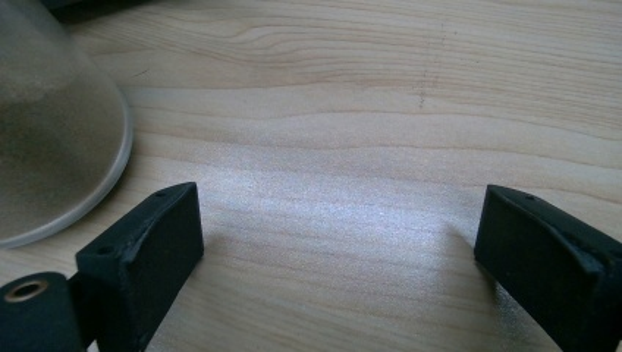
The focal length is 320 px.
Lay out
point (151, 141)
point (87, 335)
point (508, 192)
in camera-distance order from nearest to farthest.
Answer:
point (87, 335)
point (508, 192)
point (151, 141)

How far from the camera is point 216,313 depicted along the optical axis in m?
0.128

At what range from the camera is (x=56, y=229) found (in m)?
0.139

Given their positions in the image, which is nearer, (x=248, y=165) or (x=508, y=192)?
(x=508, y=192)

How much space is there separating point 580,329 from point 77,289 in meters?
0.101

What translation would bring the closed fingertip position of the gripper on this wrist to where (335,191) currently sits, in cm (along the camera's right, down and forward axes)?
(0.3, 0.1, 3.4)

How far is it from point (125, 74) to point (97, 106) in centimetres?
5.9

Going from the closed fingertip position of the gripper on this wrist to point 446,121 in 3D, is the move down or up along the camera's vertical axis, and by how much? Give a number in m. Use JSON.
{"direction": "up", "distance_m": 0.034}

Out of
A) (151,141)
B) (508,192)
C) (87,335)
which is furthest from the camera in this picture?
(151,141)

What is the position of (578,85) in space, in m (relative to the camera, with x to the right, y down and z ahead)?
(0.138, -0.046, 0.163)

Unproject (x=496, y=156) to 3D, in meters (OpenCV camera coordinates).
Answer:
(0.087, -0.009, 0.149)

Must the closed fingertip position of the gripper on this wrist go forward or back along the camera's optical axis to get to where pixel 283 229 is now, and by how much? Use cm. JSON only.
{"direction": "forward", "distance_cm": 2.8}

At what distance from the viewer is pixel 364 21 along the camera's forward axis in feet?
0.633

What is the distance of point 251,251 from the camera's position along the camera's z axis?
0.138 metres

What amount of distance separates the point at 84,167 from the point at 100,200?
0.017 m

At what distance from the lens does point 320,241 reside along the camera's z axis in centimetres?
13.7

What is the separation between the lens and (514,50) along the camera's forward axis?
0.577 ft

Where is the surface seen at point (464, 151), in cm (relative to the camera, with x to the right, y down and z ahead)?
(7.3, -1.1, 15.1)

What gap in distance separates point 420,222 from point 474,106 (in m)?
0.070

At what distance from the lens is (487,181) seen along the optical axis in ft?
0.472

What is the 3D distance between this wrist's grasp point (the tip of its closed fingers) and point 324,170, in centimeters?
4.0

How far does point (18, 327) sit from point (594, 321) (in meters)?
0.102

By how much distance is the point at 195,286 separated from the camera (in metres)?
0.133

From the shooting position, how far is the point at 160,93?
0.179 m

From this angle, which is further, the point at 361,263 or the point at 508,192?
the point at 361,263

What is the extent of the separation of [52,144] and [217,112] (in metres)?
0.073
